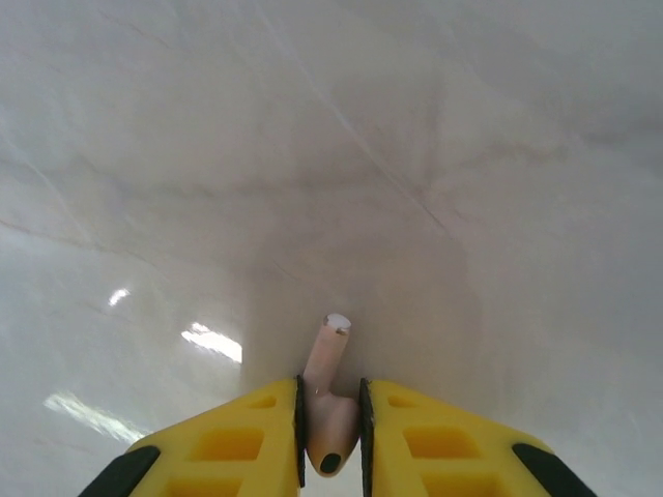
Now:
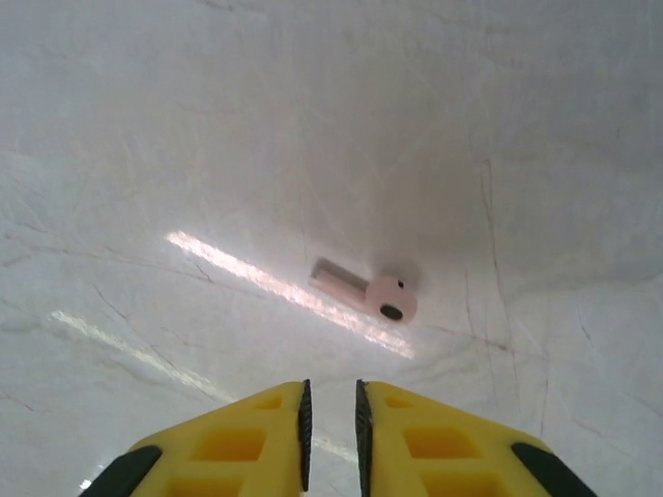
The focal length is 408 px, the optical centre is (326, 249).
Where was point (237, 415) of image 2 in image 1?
on the gripper
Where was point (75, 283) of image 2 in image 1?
out of view
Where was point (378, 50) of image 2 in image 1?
out of view
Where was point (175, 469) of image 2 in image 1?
on the gripper
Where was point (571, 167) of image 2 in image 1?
out of view
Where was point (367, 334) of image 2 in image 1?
out of view
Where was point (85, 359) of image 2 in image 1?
out of view
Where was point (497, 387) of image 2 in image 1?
out of view
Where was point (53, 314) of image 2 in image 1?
out of view
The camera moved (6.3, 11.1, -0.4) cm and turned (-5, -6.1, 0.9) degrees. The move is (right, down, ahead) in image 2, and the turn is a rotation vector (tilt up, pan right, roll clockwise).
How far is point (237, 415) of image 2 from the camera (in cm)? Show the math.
In image 1: it moves with the camera, so can't triangulate
Depth by eye: about 7.2 cm
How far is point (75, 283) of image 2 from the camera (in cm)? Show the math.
In image 1: out of view, so can't triangulate
Depth by eye: about 14.5 cm
